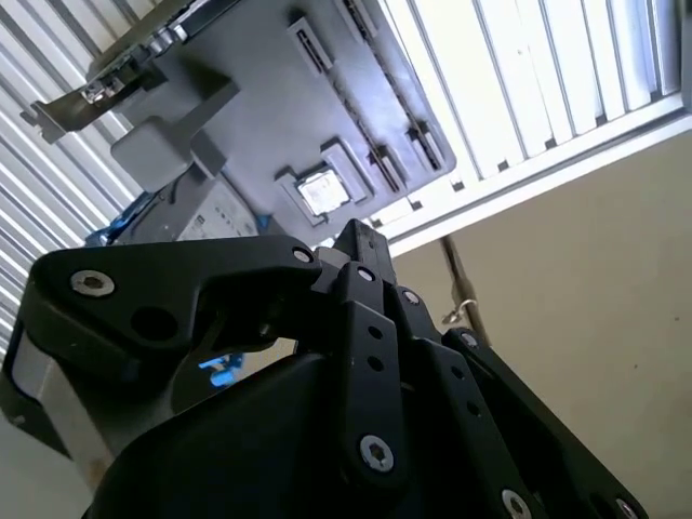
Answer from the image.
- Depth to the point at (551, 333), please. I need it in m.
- The distance from the camera to the point at (551, 333) is 1.402 meters.
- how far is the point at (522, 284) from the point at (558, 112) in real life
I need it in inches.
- distance from the point at (558, 112) to the point at (522, 284) is roughly 42.3 inches
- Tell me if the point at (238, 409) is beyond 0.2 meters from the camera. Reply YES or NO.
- NO.
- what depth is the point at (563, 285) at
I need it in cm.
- The camera is separated from the point at (563, 285) by 130.3 centimeters.
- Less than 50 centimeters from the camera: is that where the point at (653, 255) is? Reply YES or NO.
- NO.
